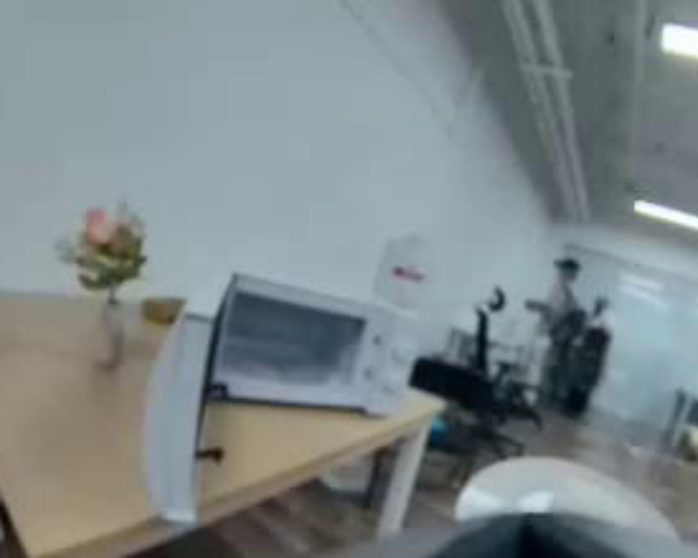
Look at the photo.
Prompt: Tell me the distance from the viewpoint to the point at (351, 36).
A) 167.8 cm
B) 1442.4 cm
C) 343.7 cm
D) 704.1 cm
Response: A

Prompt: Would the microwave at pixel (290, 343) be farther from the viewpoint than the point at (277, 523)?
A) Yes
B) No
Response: B

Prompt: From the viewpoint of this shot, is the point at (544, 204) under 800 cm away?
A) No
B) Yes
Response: B

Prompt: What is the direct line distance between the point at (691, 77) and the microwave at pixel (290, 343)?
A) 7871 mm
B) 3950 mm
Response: B

